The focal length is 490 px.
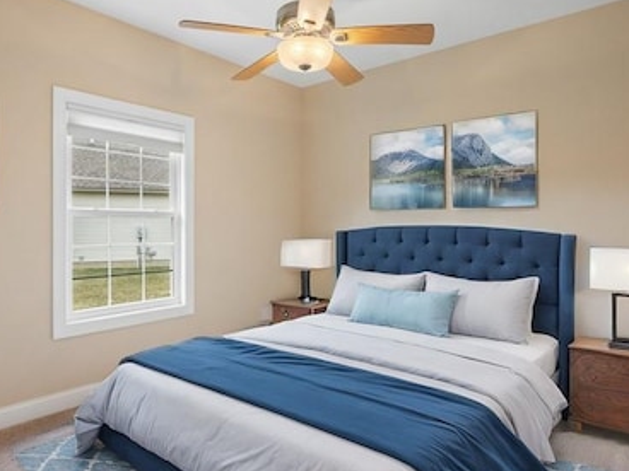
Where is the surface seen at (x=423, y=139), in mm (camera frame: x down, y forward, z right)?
(-819, 4123, 908)

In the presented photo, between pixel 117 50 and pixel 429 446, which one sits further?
pixel 117 50

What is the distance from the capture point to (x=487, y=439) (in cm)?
190

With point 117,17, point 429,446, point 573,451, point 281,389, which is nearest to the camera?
point 429,446

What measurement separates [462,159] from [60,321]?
3208 millimetres

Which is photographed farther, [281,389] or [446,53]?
[446,53]

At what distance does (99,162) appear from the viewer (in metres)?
3.56

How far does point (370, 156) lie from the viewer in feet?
14.7

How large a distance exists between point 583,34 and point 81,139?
141 inches

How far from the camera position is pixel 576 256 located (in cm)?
343

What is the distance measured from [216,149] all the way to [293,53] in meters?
1.99

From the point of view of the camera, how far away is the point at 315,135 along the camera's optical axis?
4943 mm

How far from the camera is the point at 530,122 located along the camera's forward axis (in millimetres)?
3603

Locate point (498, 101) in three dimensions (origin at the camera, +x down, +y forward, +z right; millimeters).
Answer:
(-1028, 3747, 1395)

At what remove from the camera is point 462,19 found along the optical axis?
3.46 metres

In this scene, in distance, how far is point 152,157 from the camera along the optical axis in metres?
3.88

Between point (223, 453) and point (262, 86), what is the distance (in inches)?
139

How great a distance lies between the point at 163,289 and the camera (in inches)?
157

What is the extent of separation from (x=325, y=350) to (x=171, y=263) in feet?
5.93

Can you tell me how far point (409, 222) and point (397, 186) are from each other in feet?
1.09

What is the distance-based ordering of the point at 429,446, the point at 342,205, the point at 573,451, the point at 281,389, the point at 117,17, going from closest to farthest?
the point at 429,446 → the point at 281,389 → the point at 573,451 → the point at 117,17 → the point at 342,205

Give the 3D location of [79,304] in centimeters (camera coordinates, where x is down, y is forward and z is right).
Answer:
(50, 347, -171)

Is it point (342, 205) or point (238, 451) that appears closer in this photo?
point (238, 451)
